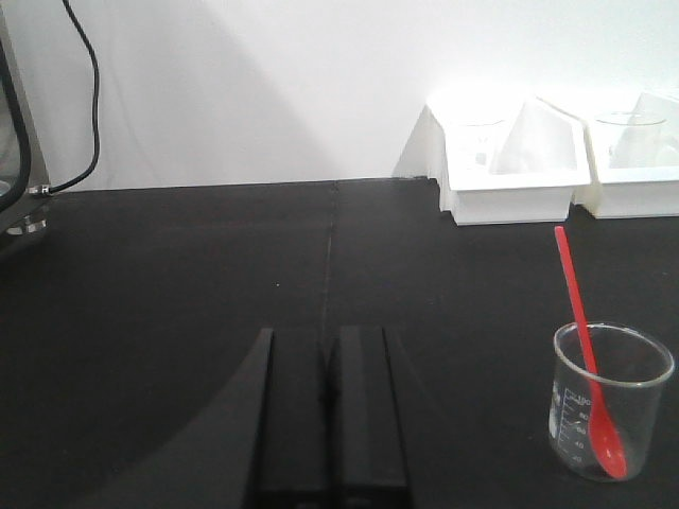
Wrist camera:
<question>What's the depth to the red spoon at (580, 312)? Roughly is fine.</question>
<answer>Looking through the camera, the red spoon at (580, 312) is about 0.31 metres away.</answer>
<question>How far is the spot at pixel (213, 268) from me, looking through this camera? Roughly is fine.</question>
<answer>The depth of the spot at pixel (213, 268) is 0.57 metres.</answer>
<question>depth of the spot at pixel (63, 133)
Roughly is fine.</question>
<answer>In camera coordinates, the spot at pixel (63, 133) has a depth of 0.82 metres.</answer>
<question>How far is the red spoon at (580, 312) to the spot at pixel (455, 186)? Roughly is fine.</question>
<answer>The direct distance between the red spoon at (580, 312) and the spot at pixel (455, 186) works out to 0.30 metres.</answer>
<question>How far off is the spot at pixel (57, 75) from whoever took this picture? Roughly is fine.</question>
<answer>The distance from the camera to the spot at pixel (57, 75) comes out to 0.78 metres.</answer>
